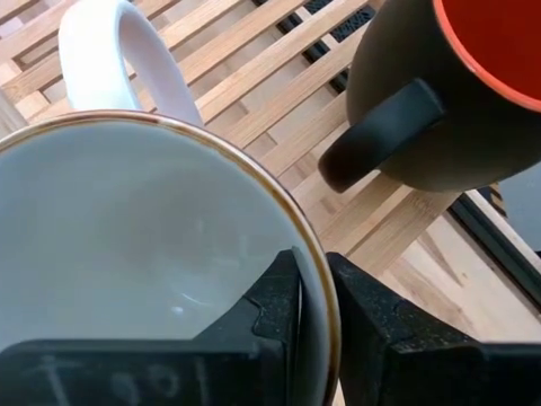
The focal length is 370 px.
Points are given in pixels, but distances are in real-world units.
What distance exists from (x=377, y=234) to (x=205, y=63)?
0.497 ft

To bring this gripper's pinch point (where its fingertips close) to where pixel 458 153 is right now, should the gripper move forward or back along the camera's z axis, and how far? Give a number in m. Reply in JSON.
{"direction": "forward", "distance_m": 0.041}

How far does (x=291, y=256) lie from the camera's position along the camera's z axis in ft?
0.324

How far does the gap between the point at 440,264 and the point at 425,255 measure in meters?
0.019

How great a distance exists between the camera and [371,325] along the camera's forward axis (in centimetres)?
6.4

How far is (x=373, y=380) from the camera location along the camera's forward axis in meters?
0.066

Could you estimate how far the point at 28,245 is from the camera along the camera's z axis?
0.112 meters

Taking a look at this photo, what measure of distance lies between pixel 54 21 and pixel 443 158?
248mm

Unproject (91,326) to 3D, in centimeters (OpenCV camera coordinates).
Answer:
(-5.9, 4.1, 12.1)

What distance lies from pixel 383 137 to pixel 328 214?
9.3 cm

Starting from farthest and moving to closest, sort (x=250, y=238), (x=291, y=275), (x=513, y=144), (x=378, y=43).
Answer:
(x=378, y=43) > (x=513, y=144) > (x=250, y=238) > (x=291, y=275)

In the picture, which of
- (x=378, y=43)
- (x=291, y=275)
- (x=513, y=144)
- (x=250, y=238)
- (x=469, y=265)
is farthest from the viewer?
(x=469, y=265)

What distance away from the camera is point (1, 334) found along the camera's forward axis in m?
0.113

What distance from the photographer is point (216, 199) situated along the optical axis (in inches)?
4.16

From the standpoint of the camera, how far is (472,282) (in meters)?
0.390

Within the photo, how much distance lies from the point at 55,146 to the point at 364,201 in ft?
0.570

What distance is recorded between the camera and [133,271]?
122 mm

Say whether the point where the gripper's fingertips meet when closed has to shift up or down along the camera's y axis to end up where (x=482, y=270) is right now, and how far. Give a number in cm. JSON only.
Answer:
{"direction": "down", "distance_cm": 5.5}

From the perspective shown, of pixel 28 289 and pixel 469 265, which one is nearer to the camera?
pixel 28 289

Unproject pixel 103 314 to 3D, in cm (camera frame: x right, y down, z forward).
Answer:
(-5.5, 3.7, 12.2)

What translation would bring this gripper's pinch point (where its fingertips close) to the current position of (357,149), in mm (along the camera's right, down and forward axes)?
(21, -40, 32)

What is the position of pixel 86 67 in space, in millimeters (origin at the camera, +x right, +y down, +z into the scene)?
(-55, -40, 109)

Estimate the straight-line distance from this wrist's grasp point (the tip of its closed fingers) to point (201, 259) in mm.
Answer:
37

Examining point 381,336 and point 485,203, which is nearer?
point 381,336

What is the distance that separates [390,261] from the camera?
0.217 meters

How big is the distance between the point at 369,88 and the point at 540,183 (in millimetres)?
1306

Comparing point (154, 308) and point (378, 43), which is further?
point (378, 43)
